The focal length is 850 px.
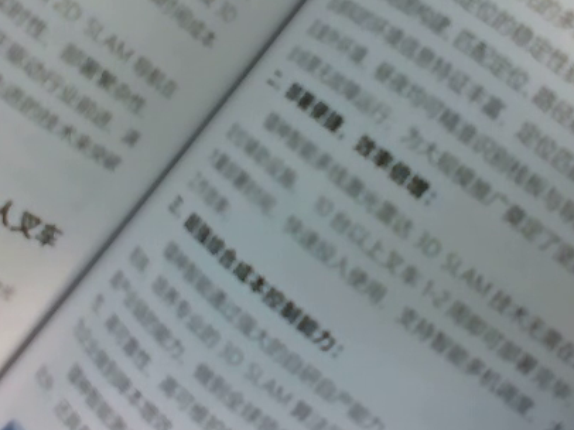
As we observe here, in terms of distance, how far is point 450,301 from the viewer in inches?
4.69

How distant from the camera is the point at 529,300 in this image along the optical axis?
118 millimetres

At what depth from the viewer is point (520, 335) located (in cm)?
11.8

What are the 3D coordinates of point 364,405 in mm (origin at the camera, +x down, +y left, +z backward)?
(27, -11, -121)

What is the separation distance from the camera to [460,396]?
11.9 centimetres

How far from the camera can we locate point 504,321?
0.118 m

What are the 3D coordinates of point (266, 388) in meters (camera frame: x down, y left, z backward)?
(0.025, 0.003, -0.124)

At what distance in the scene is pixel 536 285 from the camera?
0.387 ft

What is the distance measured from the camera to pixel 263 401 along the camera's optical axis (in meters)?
0.124

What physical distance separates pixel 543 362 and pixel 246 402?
4.2cm

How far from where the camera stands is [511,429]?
11.9 centimetres

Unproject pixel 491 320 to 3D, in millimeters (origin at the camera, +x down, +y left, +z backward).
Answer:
(15, -28, -118)

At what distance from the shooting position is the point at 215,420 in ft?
0.412
